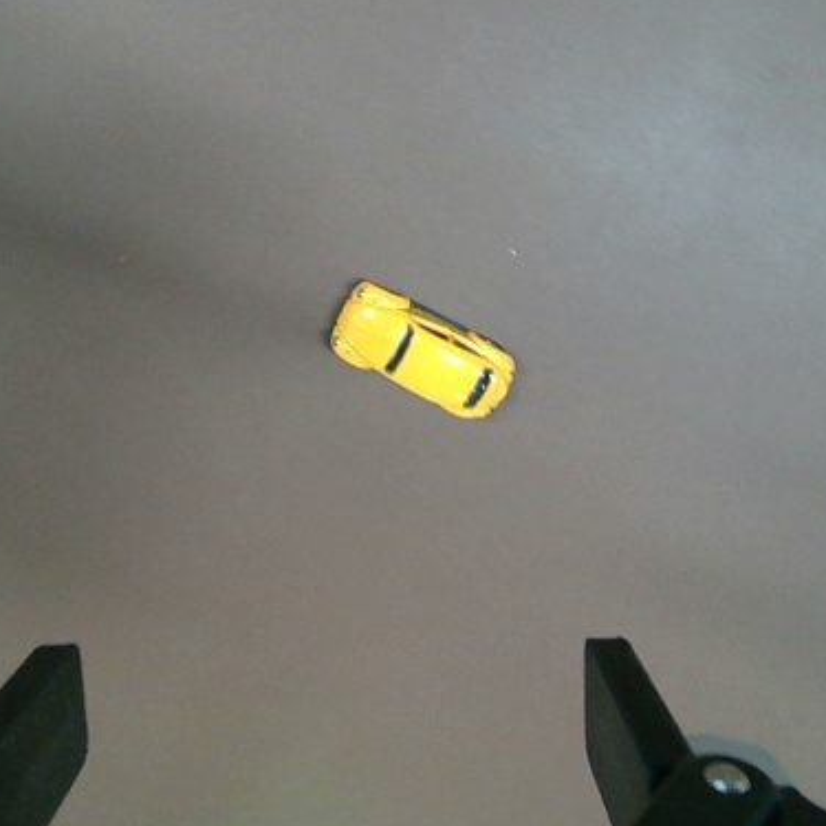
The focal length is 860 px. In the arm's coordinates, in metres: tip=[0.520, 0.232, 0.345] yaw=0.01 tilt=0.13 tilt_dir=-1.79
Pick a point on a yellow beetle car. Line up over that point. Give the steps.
Yellow beetle car: pixel (384, 333)
Spot straight below the gripper: (382, 320)
Error right in the image ≈ 0.001 m
Error up in the image ≈ -0.007 m
Image right, in the arm's axes = (cos(yaw), sin(yaw)) = (cos(0.01), sin(0.01)) = (1.000, 0.010)
Image up, in the arm's axes = (-sin(yaw), cos(yaw)) = (-0.010, 1.000)
Move = error right × image right + error up × image up = 0.001 × (1.000, 0.010) + (-0.007) × (-0.010, 1.000) = (0.001, -0.007) m
Goal = tip + move = (0.520, 0.232) + (0.001, -0.007) = (0.521, 0.225) m
Distance to move = √(0.001² + (-0.007)²) = 0.007 m
Lined up to begin with (within 0.02 m)? 0.007 < 0.02, so yes
